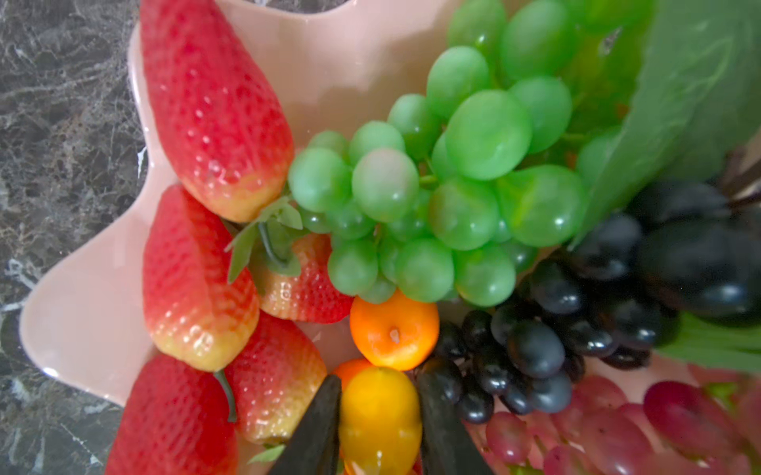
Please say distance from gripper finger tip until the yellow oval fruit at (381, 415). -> About 1.8 centimetres.
